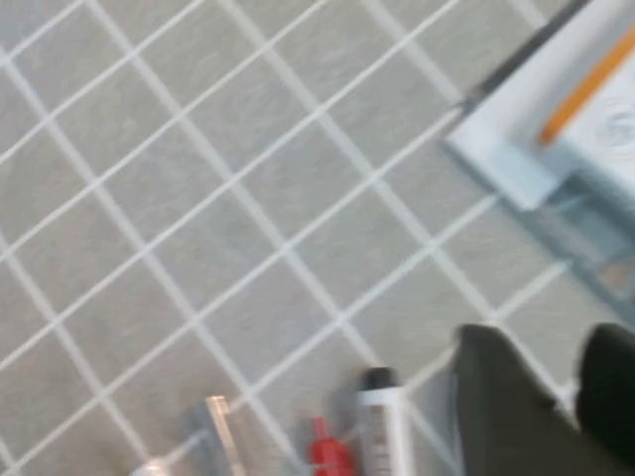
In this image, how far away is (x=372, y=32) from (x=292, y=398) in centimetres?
16.4

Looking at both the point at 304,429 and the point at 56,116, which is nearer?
the point at 304,429

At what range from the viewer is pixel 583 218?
24.3 centimetres

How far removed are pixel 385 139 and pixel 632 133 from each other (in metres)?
0.10

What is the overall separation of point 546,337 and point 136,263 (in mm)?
174

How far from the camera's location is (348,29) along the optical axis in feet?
0.89

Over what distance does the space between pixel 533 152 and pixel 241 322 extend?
141 mm

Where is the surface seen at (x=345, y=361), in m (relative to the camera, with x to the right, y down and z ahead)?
(0.014, 0.048, 0.247)

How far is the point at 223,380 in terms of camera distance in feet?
0.82

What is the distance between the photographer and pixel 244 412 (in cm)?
24.8

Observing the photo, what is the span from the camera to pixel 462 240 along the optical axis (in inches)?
9.82

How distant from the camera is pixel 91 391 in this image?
256 millimetres

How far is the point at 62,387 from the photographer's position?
258mm

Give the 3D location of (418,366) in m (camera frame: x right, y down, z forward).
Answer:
(0.043, 0.049, 0.243)

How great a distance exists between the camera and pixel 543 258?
0.802 feet

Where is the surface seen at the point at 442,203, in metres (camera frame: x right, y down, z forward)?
(0.055, -0.018, 0.253)

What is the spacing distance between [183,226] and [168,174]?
2.5 cm

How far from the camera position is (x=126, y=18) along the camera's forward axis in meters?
0.29

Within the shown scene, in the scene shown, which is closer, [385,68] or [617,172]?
[617,172]

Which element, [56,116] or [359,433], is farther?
[56,116]

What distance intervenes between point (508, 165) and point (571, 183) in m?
0.03
